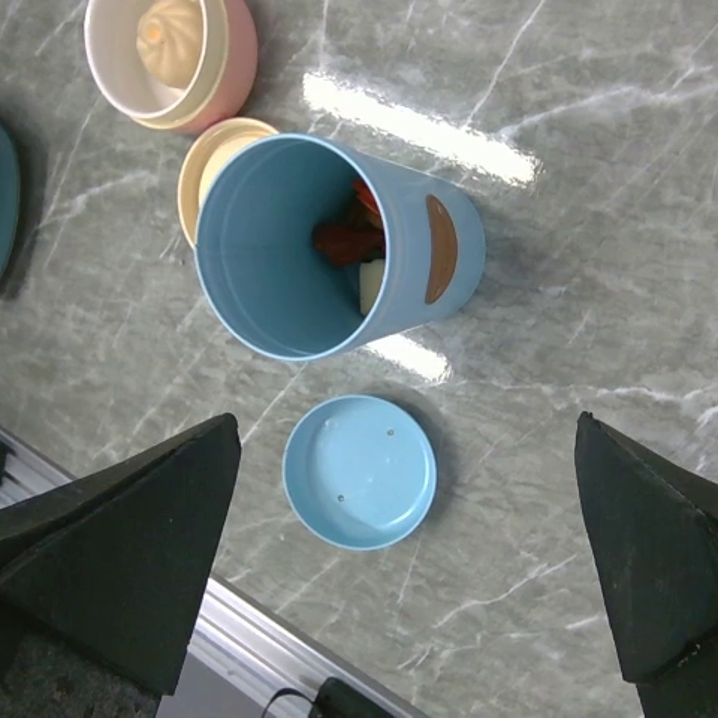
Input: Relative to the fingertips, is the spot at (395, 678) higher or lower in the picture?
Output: In the picture, the spot at (395, 678) appears lower than the fingertips.
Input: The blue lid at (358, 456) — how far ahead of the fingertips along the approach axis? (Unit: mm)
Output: Still 143 mm.
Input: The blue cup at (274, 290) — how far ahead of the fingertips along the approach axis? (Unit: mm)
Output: Still 162 mm.
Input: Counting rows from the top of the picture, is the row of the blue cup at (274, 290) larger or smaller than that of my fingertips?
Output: The row number is smaller for the blue cup at (274, 290).
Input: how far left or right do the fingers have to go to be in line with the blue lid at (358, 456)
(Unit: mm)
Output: 45 mm left to line up with the blue lid at (358, 456).
